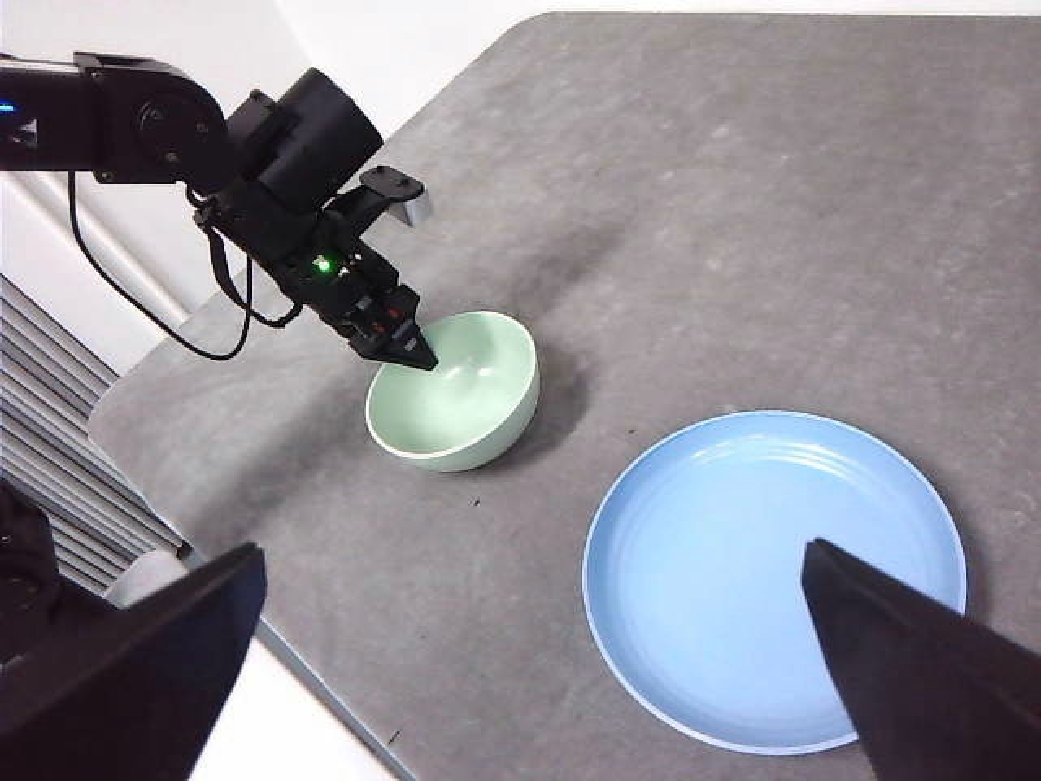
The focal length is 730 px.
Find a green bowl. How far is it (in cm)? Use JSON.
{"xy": [449, 418], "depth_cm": 57.5}
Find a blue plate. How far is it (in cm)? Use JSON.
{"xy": [703, 529], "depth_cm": 44.4}
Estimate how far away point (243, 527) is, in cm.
58.5
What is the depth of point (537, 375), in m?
0.53
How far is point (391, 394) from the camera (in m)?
0.57
